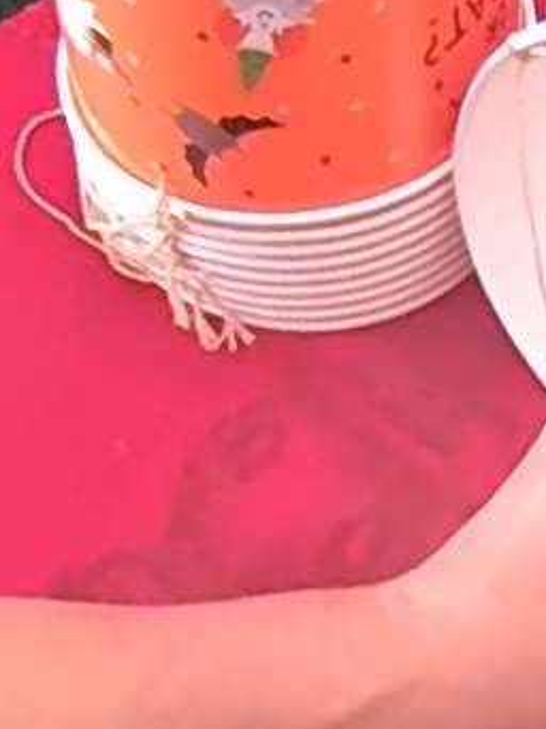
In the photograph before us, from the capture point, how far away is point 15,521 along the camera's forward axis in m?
0.41

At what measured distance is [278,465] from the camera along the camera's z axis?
1.346 ft

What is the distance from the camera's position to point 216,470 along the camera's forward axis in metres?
0.41

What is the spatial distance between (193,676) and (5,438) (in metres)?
0.15

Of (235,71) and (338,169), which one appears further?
(338,169)

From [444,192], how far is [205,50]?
0.10 metres

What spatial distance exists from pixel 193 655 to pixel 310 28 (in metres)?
0.16

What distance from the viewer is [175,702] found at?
11.91 inches

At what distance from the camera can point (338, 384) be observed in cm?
41.9

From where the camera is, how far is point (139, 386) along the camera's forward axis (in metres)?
0.44

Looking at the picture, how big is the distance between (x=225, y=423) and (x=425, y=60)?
0.479 feet

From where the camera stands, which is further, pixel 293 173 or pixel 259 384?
pixel 259 384

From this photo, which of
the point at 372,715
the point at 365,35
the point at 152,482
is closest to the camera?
the point at 372,715

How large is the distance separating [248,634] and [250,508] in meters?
0.10

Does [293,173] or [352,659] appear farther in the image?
[293,173]

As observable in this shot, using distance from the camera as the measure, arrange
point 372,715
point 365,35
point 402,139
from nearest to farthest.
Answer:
point 372,715 < point 365,35 < point 402,139

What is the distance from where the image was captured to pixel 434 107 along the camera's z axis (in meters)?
0.36

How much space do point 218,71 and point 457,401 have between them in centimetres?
14.0

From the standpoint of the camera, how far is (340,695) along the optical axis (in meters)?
0.30

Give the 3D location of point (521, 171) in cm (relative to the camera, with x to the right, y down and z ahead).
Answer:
(7.1, -5.5, 34.2)

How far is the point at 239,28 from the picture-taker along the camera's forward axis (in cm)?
32.0

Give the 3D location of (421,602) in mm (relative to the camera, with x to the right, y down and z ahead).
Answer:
(36, 56, 302)

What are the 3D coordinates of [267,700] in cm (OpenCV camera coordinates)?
(0.0, 7.6, 29.9)
